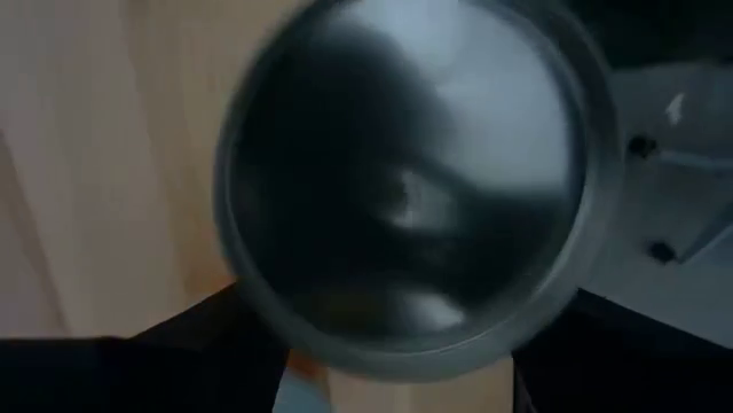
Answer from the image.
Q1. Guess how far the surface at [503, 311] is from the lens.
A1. 72 millimetres

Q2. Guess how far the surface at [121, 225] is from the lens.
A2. 152 millimetres

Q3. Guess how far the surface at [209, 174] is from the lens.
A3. 155 millimetres

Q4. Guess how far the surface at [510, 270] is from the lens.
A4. 71 millimetres

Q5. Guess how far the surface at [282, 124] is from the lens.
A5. 64 millimetres

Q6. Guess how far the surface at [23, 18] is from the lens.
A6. 129 millimetres

